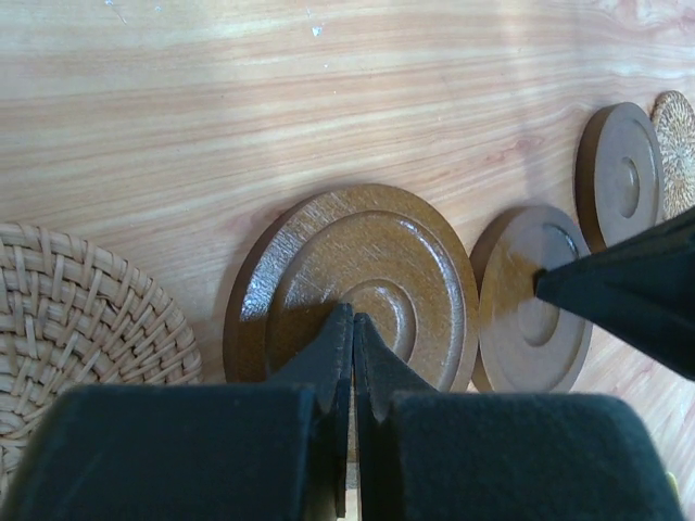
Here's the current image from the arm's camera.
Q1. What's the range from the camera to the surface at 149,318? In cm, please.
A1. 11.4 cm.

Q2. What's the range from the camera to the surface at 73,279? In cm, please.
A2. 10.4 cm.

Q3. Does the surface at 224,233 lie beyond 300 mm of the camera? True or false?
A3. False.

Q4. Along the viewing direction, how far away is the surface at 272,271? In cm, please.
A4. 13.2 cm.

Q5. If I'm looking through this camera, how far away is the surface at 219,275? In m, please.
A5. 0.131 m.

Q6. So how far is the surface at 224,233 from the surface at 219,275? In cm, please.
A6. 1.3 cm.

